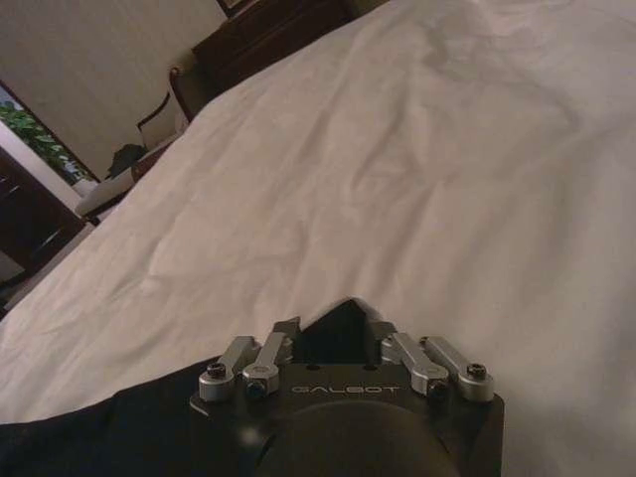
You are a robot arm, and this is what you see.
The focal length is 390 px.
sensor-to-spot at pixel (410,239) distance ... 0.3 m
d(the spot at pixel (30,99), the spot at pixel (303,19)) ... 2.9 m
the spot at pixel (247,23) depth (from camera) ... 2.7 m
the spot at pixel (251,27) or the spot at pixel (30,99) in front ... The spot at pixel (251,27)
